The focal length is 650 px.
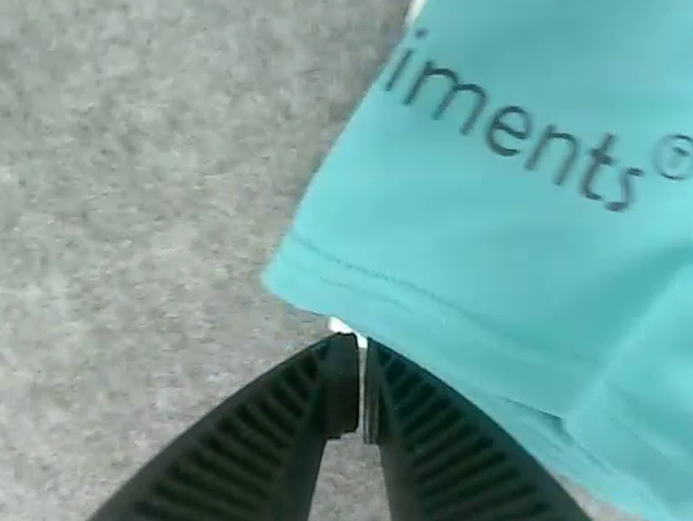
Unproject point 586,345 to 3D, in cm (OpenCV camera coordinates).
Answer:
(6.5, 2.3, 17.2)

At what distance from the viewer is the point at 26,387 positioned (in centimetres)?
23.9

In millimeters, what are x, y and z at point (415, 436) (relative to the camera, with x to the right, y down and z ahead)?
(11, 28, 104)

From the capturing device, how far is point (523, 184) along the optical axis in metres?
0.17

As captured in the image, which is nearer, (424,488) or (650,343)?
(424,488)

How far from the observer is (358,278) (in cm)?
18.0

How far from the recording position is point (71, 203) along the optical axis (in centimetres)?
21.8

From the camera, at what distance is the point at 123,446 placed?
0.24 meters

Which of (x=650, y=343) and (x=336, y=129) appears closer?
(x=650, y=343)

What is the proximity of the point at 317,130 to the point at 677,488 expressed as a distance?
143 millimetres

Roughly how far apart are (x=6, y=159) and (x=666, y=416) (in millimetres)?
209

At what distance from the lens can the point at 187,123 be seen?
208mm

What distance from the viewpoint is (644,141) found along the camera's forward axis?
164 mm

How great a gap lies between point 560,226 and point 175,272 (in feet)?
0.41

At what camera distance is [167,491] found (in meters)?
0.09

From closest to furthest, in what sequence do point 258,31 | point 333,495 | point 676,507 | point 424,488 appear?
1. point 424,488
2. point 676,507
3. point 258,31
4. point 333,495

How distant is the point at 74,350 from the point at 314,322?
83mm

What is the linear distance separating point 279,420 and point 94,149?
13.9cm

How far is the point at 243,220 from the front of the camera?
21.5 centimetres

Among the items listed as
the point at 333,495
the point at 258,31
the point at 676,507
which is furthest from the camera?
the point at 333,495

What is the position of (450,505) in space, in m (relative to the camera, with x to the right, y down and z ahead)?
(0.014, 0.034, 0.089)

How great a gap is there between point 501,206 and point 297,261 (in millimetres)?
58

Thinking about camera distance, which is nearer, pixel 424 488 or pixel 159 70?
pixel 424 488
